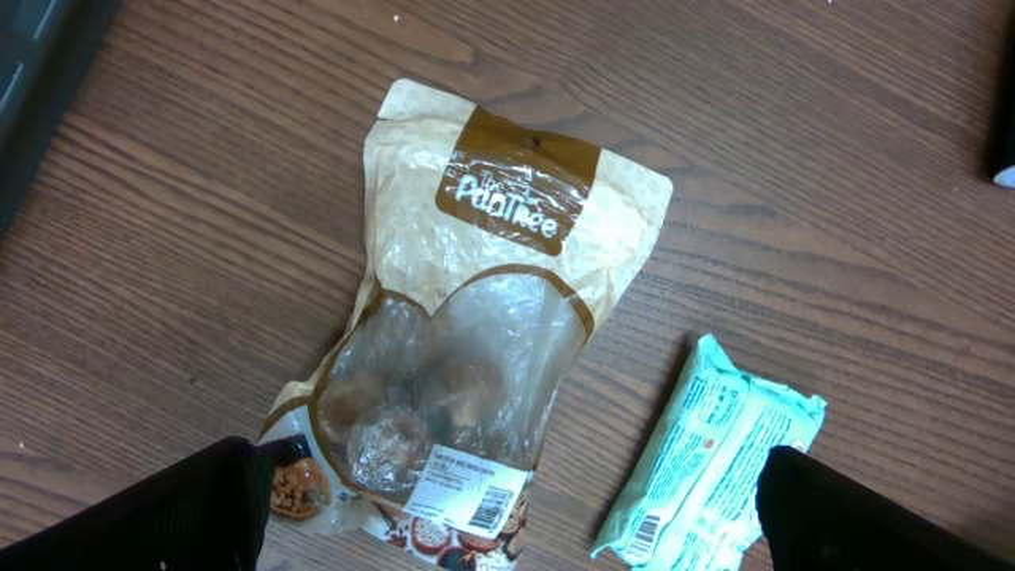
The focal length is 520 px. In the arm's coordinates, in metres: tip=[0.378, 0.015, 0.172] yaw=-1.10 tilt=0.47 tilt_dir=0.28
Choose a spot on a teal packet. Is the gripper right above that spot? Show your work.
Teal packet: at (682, 525)
Where the gripper would land: (477, 360)
Error right in the picture ~ 0.106 m
Error up in the picture ~ -0.088 m
Picture right, in the arm's axes = (cos(yaw), sin(yaw)) = (cos(-1.10), sin(-1.10)) = (0.454, -0.891)
Picture up, in the arm's axes = (-sin(yaw), cos(yaw)) = (0.891, 0.454)
Move = error right * picture right + error up * picture up = 0.106 * (0.454, -0.891) + (-0.088) * (0.891, 0.454) = (-0.030, -0.134) m
Target = tip + move = (0.378, 0.015) + (-0.030, -0.134) = (0.348, -0.119) m
Distance to move = sqrt((-0.030)**2 + (-0.134)**2) = 0.137 m
Lined up (within 0.02 m)? 0.137 >= 0.02, so no
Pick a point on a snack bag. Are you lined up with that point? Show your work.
Snack bag: at (516, 214)
Where the gripper would land: (477, 360)
Error right in the picture ~ 0.019 m
Error up in the picture ~ 0.070 m
Picture right, in the arm's axes = (cos(yaw), sin(yaw)) = (cos(-1.10), sin(-1.10)) = (0.454, -0.891)
Picture up, in the arm's axes = (-sin(yaw), cos(yaw)) = (0.891, 0.454)
Move = error right * picture right + error up * picture up = 0.019 * (0.454, -0.891) + 0.070 * (0.891, 0.454) = (0.071, 0.015) m
Target = tip + move = (0.378, 0.015) + (0.071, 0.015) = (0.449, 0.030) m
Distance to move = sqrt(0.071**2 + 0.015**2) = 0.073 m
Lined up (within 0.02 m)? 0.073 >= 0.02, so no
